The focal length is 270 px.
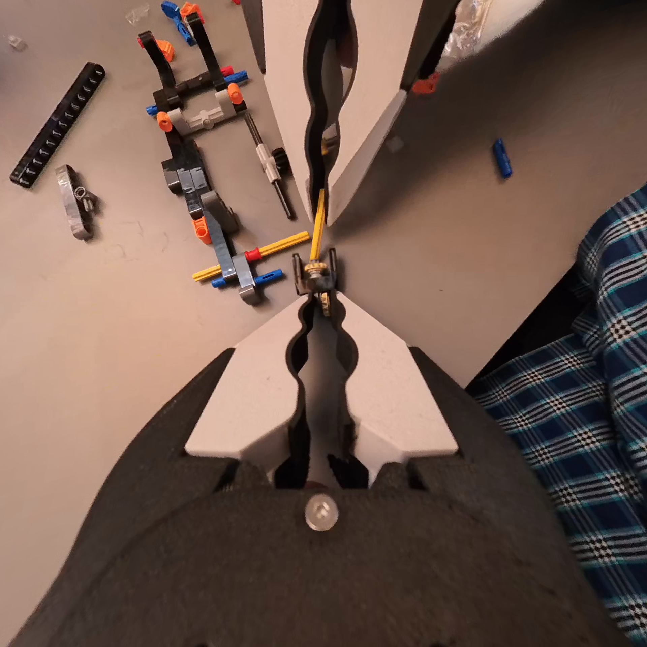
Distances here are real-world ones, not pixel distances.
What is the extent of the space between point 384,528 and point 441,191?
173 millimetres

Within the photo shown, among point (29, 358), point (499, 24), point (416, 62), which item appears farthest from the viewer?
point (499, 24)

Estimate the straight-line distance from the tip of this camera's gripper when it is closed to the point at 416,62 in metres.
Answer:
0.101

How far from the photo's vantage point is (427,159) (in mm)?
167

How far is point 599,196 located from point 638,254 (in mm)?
69

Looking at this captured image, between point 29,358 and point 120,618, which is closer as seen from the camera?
point 120,618

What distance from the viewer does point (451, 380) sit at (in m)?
0.082

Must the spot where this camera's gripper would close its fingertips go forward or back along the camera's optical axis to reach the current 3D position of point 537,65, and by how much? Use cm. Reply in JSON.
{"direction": "forward", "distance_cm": 2.2}

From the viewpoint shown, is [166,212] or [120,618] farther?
[166,212]

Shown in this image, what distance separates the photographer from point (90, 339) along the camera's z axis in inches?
6.31

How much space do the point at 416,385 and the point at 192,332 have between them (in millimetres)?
129

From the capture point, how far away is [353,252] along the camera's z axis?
0.159m

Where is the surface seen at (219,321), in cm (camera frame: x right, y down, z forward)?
(-6.0, -0.1, 15.7)

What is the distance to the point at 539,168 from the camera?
0.160m

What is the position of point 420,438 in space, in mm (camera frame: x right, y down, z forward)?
(24, 28, 66)

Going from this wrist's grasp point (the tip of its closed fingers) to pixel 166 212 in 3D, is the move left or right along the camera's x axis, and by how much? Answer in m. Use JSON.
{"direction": "left", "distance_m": 0.101}

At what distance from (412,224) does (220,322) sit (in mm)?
126

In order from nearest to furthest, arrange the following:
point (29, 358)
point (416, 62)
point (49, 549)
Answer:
point (416, 62)
point (49, 549)
point (29, 358)

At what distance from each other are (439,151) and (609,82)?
4.42 inches

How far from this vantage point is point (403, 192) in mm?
164

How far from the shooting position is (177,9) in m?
0.199

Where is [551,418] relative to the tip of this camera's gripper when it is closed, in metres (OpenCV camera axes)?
(0.127, 0.068, 0.000)

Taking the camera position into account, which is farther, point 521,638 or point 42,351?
point 42,351

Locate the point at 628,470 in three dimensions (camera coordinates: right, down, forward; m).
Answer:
(0.140, 0.068, 0.125)

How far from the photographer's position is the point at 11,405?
156mm

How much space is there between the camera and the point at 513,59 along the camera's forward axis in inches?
6.92

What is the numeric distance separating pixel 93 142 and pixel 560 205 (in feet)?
0.992
